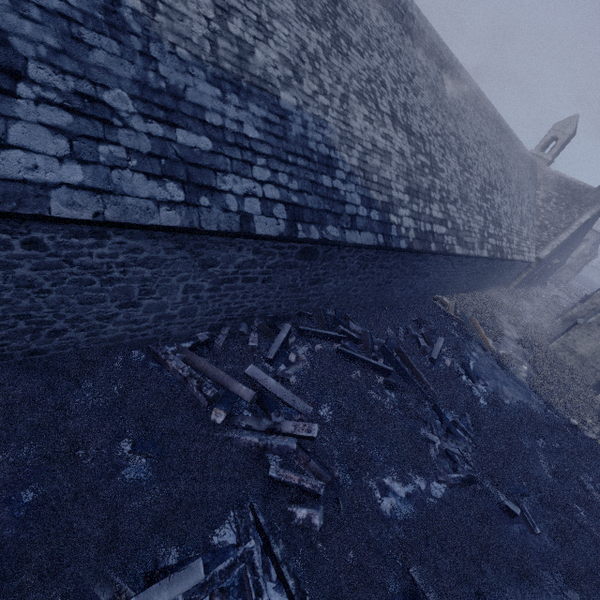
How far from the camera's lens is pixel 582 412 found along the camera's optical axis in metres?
10.8

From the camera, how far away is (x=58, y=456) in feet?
13.1

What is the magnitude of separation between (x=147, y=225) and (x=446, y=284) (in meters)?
13.4

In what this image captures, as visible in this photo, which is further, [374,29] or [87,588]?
[374,29]

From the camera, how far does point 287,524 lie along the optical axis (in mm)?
4324

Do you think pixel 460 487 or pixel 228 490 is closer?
pixel 228 490

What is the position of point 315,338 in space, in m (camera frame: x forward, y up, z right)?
(7.77, -1.01, 0.40)

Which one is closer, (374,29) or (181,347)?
(181,347)

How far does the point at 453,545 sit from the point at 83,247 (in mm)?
7205

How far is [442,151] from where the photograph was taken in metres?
11.6

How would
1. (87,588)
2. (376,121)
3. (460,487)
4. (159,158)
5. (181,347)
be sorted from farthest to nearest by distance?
(376,121) → (460,487) → (181,347) → (159,158) → (87,588)

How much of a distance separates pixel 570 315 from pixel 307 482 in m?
24.1

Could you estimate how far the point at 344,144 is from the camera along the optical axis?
7008 mm

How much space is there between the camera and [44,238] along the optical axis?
3.52 metres

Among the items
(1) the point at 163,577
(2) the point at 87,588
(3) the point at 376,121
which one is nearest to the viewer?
(2) the point at 87,588

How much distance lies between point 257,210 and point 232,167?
761 millimetres

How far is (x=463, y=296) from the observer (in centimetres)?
1639

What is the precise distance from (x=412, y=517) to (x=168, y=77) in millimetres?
7981

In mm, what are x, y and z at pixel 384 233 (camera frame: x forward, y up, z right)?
(7875, 1735, 2227)

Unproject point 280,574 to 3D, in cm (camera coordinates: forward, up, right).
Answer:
(390, -357, -25)

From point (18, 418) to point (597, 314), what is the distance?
20999 millimetres

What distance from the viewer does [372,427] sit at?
6.36 metres

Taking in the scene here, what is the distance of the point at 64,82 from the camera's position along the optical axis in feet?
11.2
